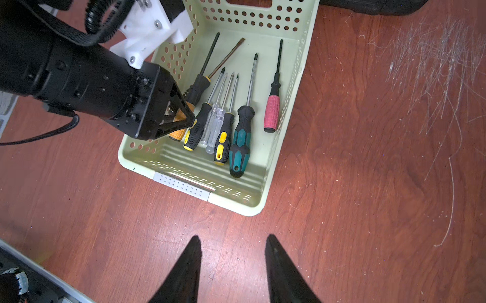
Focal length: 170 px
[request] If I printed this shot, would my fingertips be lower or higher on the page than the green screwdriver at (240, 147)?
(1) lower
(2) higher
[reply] 1
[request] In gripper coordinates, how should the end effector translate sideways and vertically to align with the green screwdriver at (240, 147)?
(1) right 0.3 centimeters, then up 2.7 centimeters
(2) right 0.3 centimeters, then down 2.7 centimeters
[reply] 2
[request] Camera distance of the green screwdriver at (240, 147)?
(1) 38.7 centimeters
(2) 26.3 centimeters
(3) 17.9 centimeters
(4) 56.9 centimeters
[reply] 2
